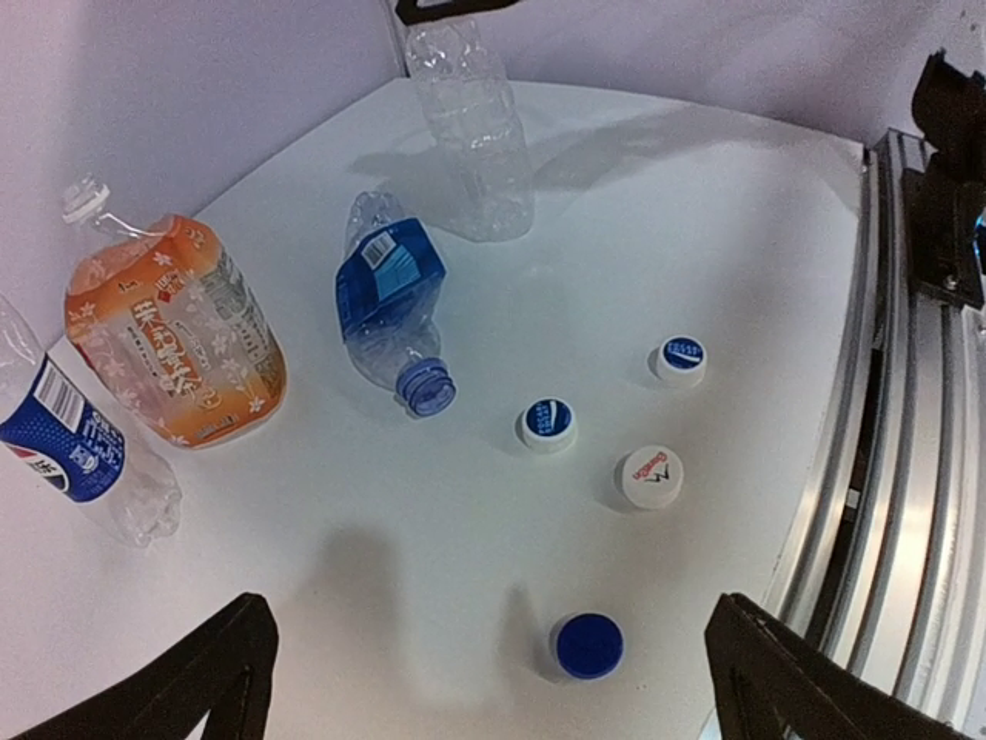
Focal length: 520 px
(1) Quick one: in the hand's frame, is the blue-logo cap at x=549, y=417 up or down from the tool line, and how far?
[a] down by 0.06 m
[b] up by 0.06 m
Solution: a
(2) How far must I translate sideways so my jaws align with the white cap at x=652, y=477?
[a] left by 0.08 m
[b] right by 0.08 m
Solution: b
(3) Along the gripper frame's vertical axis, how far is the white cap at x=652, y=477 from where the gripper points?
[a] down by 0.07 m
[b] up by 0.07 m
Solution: a
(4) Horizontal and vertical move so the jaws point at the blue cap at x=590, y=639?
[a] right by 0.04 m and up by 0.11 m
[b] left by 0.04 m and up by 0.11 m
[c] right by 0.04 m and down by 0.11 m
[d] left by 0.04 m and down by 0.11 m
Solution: c
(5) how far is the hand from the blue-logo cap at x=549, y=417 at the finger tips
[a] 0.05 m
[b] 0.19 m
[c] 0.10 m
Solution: b
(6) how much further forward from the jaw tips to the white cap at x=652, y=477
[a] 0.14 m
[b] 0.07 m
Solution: a
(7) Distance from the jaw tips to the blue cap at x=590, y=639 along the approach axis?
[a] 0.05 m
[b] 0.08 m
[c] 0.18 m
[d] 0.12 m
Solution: b
